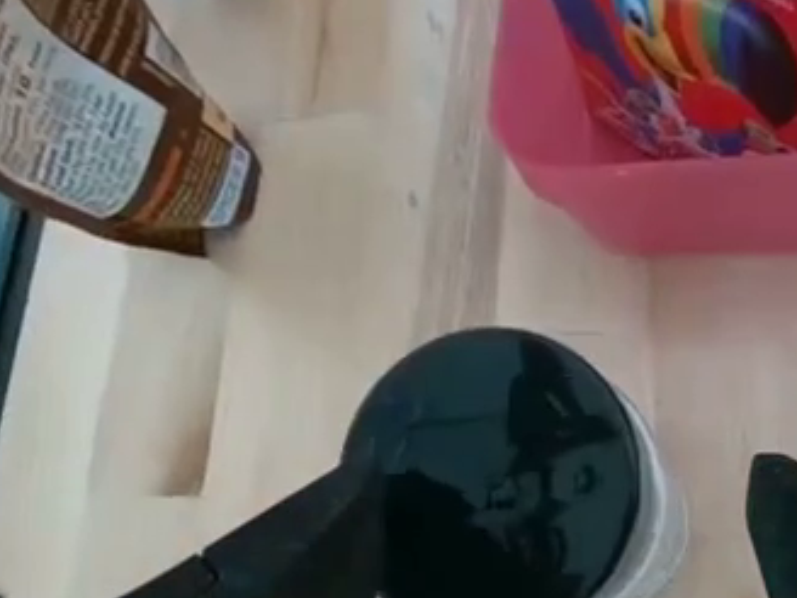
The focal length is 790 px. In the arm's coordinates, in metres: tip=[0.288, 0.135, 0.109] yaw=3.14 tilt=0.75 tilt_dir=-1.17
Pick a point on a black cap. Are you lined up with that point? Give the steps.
Black cap: pixel (496, 494)
Where the gripper would land if it went straight down: (563, 486)
Error right in the image ≈ -0.008 m
Error up in the image ≈ -0.002 m
Image right, in the arm's axes = (cos(yaw), sin(yaw)) = (cos(3.14), sin(3.14)) = (-1.000, 0.002)
Image up, in the arm's axes = (-sin(yaw), cos(yaw)) = (-0.002, -1.000)
Move = error right × image right + error up × image up = -0.008 × (-1.000, 0.002) + (-0.002) × (-0.002, -1.000) = (0.008, 0.002) m
New position = tip + move = (0.288, 0.135) + (0.008, 0.002) = (0.296, 0.137) m
Length of the move = √(0.008² + 0.002²) = 0.008 m
Lined up (within 0.02 m)? 0.008 < 0.02, so yes
